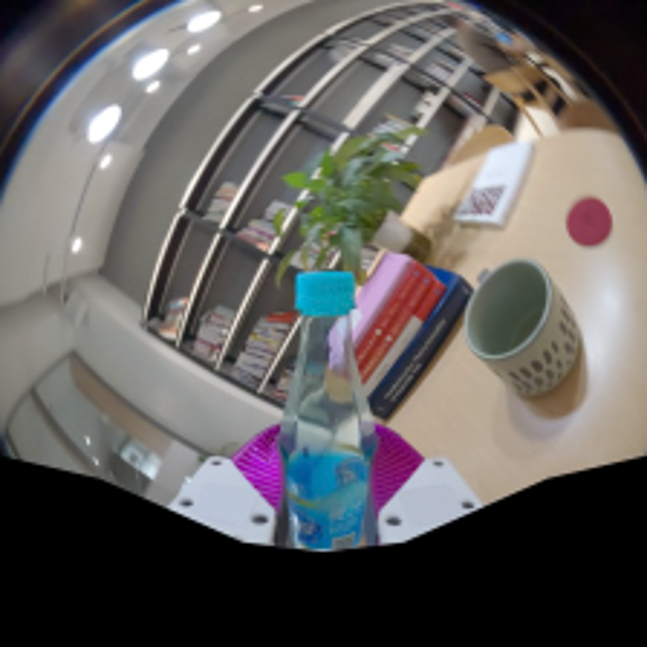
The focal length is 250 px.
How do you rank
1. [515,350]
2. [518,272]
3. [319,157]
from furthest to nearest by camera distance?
[319,157], [518,272], [515,350]

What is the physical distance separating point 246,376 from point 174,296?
100.7 cm

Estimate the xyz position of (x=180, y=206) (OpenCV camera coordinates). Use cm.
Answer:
(-108.6, -87.5, 152.2)

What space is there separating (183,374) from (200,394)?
233mm

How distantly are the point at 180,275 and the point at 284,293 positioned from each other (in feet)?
3.186

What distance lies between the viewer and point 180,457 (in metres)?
1.979

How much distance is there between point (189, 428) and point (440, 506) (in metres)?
2.645

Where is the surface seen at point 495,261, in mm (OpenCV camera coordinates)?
(258, -93, 309)

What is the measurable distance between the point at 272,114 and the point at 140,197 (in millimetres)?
1478

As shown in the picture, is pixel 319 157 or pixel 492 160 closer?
pixel 492 160

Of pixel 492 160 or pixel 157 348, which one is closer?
pixel 492 160

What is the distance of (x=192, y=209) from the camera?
1689 millimetres

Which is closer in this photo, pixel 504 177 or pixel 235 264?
pixel 504 177

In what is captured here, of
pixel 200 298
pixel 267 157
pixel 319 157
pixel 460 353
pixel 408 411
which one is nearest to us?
pixel 460 353

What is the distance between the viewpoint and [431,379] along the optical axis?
337 millimetres

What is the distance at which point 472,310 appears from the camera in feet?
0.662

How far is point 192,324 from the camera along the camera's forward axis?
2.095m

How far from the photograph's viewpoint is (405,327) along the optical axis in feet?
1.156

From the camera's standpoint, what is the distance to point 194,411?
6.586 ft

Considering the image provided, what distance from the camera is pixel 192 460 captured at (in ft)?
6.676

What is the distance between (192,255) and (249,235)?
24.78 inches

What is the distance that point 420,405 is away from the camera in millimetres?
330

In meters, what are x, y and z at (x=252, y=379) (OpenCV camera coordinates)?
(-0.644, 0.511, 2.160)
